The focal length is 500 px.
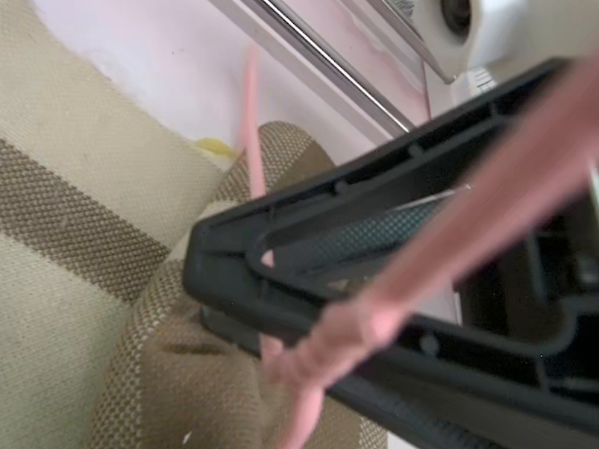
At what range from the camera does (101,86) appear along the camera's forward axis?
213mm

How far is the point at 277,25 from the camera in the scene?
0.31 meters

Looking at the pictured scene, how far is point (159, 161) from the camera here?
0.22 metres

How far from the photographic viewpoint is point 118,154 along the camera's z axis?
20.5cm

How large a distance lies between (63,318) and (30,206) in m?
0.04

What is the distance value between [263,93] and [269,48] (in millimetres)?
41

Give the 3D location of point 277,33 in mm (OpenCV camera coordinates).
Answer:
(-14, -112, 311)

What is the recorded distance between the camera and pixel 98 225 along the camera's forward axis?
184mm

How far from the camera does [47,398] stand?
0.15m

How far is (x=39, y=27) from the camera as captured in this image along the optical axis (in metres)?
0.20

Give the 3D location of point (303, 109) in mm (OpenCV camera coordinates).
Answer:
(2, -75, 347)

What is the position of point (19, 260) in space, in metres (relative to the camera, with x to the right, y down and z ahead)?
(-0.091, 0.011, 0.159)

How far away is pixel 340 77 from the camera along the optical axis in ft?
1.09

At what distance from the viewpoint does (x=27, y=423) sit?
14.5 centimetres
